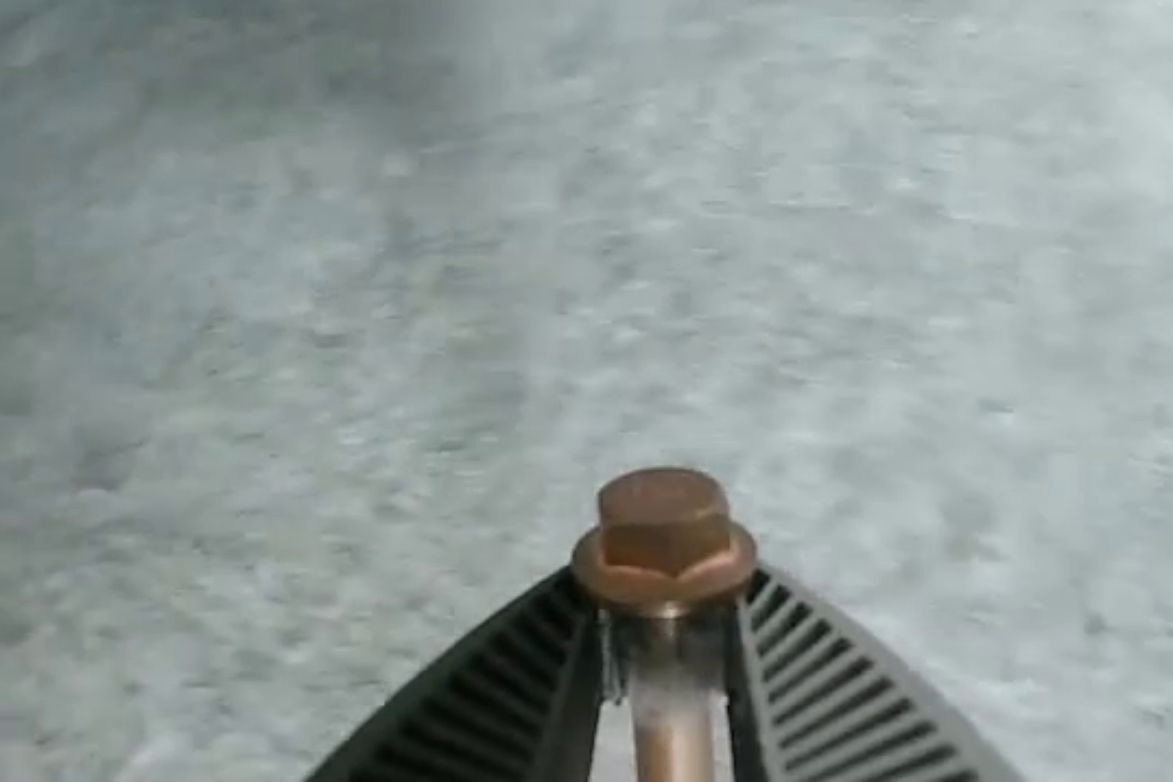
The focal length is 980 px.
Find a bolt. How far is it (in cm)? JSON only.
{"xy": [667, 534], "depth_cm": 11.4}
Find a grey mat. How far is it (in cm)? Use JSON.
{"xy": [981, 228], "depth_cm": 22.1}
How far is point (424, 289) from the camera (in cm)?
20.7
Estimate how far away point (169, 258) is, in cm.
20.1
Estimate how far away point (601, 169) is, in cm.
21.0
